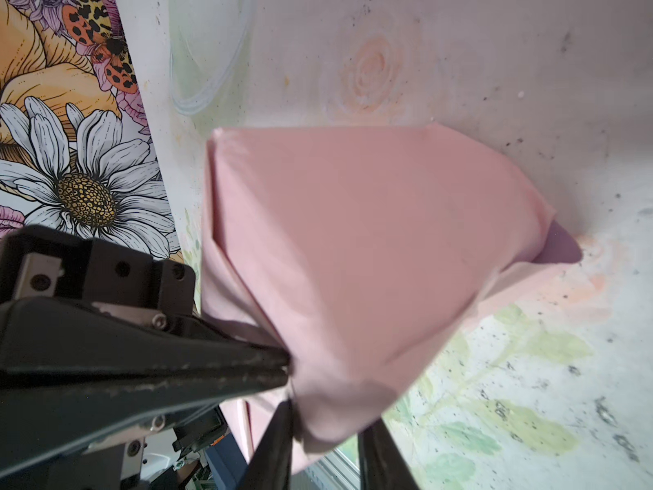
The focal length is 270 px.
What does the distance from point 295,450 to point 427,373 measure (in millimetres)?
154

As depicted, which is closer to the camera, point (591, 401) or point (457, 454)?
point (591, 401)

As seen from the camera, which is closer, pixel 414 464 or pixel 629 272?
pixel 629 272

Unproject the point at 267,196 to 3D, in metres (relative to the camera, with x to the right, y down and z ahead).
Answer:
(-0.015, -0.011, 0.071)

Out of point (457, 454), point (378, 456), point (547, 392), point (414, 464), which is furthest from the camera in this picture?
point (414, 464)

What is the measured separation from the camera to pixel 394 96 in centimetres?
17.4

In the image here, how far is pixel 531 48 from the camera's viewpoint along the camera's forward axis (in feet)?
0.406

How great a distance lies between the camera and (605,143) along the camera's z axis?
0.374ft

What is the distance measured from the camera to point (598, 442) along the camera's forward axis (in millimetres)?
139

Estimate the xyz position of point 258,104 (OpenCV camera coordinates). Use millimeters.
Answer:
(-67, -127, 276)

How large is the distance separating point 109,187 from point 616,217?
731mm

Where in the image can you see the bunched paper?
[365, 254]

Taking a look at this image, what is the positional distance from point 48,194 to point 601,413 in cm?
77.1

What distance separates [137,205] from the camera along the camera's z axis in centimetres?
60.6

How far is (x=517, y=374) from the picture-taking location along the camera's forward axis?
160 millimetres

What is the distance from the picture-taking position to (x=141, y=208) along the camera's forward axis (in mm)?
612

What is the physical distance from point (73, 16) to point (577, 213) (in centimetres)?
76.2

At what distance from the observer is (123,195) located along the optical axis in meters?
0.587
